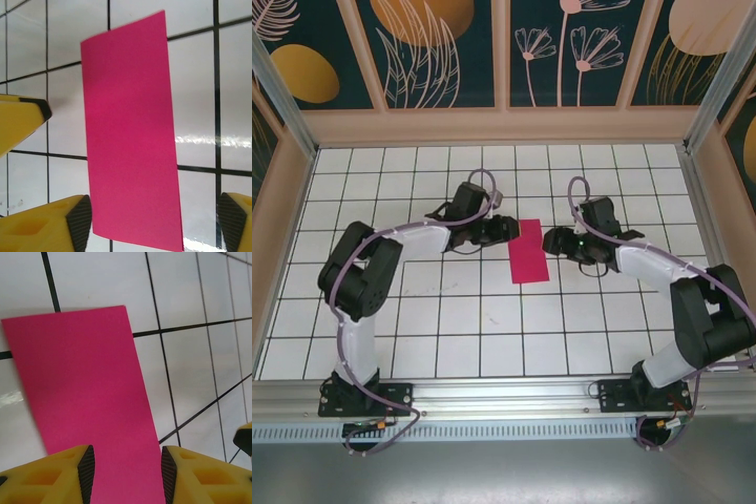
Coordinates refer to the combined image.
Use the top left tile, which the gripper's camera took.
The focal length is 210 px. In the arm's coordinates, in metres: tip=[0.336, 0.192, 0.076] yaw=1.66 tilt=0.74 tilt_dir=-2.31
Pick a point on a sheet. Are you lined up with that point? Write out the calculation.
Sheet: at (129, 136)
Where the gripper would land if lowered straight down: (202, 179)
Error right in the picture ≈ -0.063 m
Error up in the picture ≈ 0.033 m
Picture right, in the arm's axes = (cos(yaw), sin(yaw)) = (cos(1.66), sin(1.66)) = (-0.089, 0.996)
Picture up, in the arm's axes = (-sin(yaw), cos(yaw)) = (-0.996, -0.089)
Move = error right × picture right + error up × picture up = -0.063 × (-0.089, 0.996) + 0.033 × (-0.996, -0.089) = (-0.027, -0.066) m
Target = tip + move = (0.336, 0.192) + (-0.027, -0.066) = (0.309, 0.126) m
Distance to move = √((-0.027)² + (-0.066)²) = 0.071 m
Lined up (within 0.02 m)? 0.071 ≥ 0.02, so no
